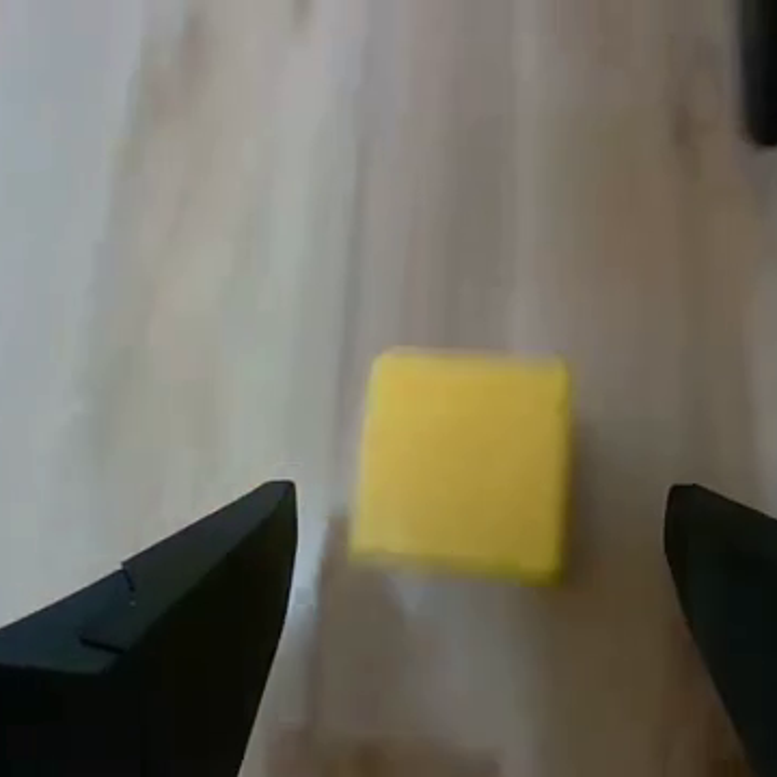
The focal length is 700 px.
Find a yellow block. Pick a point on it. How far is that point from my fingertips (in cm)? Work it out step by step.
Where the fingertips would meet: at (487, 517), depth ≈ 11.0 cm
Yellow block: at (465, 462), depth ≈ 9.8 cm
Forward = object depth − fingertip depth = 9.8 − 11.0 = -1.2 cm
Right of the fingertips ≈ -0.4 cm
Down from the fingertips ≈ -1.0 cm
Straight-line distance = √(forward² + right² + down²) = √((-1.2)² + (-0.4)² + (-1.0)²) = 1.6 cm
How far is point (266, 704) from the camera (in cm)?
11.9
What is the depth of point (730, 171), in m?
0.137
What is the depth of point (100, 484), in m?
0.133
